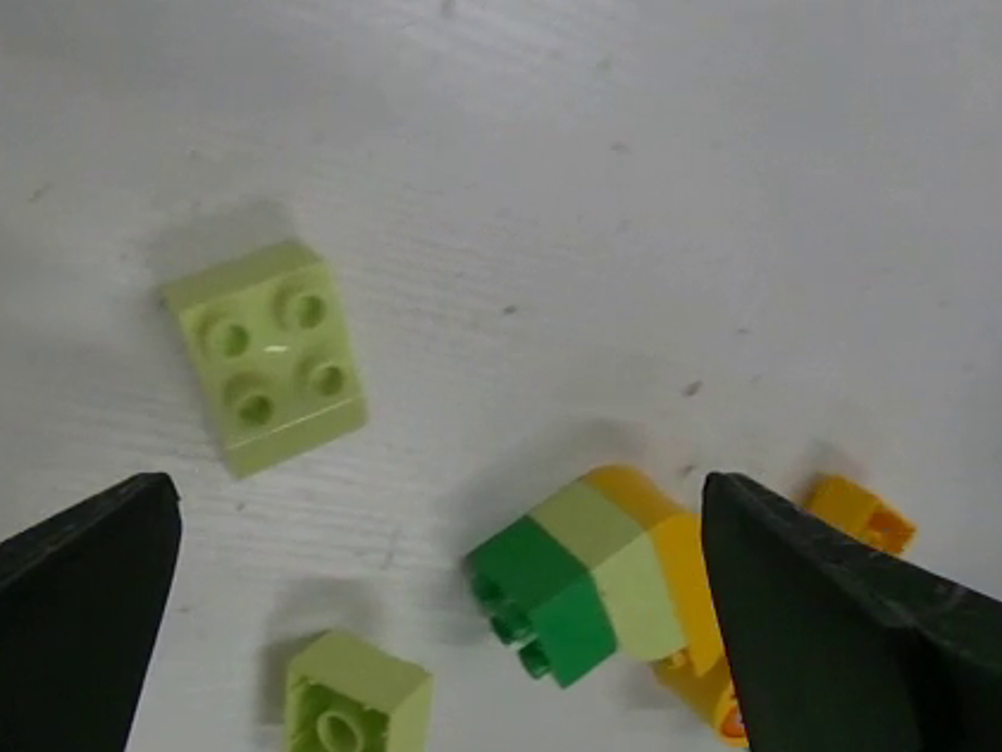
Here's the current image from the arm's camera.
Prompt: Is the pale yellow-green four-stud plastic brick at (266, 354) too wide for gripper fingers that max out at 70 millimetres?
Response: no

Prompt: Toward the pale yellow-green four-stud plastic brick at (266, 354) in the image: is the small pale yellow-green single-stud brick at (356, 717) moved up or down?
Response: up

